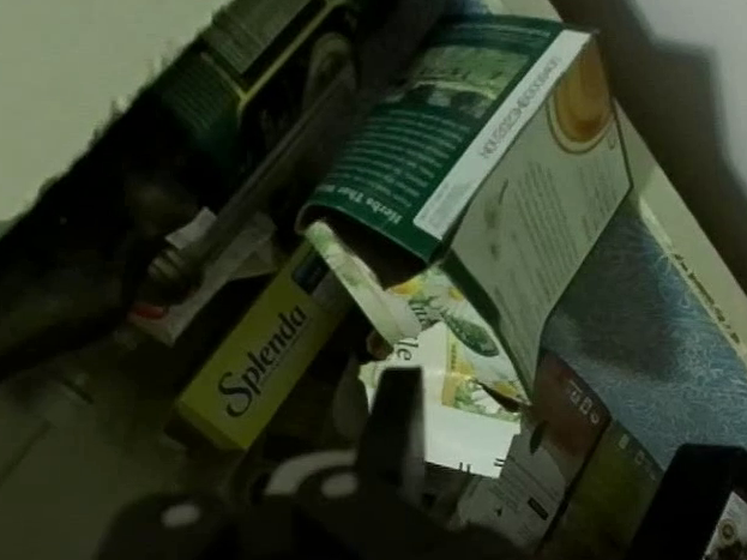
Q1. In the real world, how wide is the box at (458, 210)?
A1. 9.6 cm

